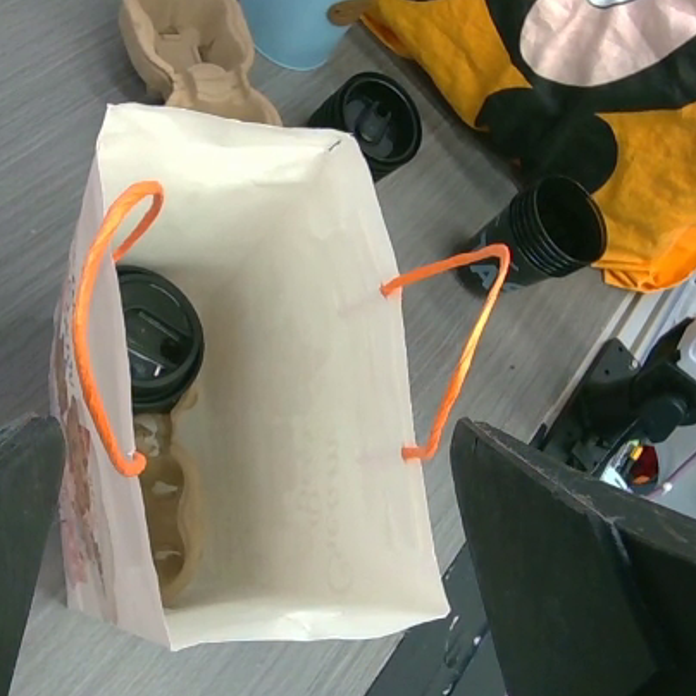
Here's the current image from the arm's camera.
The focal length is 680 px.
The orange handle @ (385, 290): still ahead of the fingertips after they advance 0.08 m in the direction they face? (yes/no)

Yes

How far is the orange handle @ (385, 290) laterally from where the fingertips are? [m] No need to be exact.

0.06 m right

